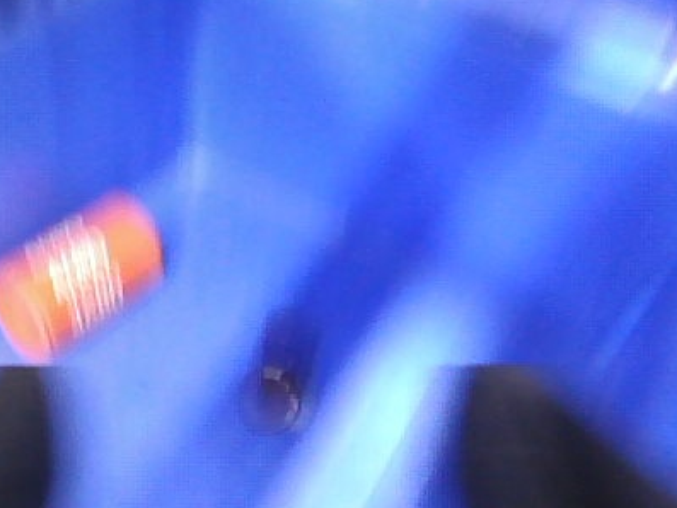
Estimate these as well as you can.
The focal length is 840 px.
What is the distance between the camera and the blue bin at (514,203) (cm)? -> About 47.6 centimeters from the camera.
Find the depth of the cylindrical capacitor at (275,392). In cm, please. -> 42.6 centimeters, roughly.
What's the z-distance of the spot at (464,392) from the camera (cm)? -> The depth is 11.1 centimeters.
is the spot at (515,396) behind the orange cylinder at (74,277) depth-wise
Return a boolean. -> False
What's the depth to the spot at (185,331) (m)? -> It's 0.443 meters away.
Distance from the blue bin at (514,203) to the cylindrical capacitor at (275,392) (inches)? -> roughly 6.6 inches
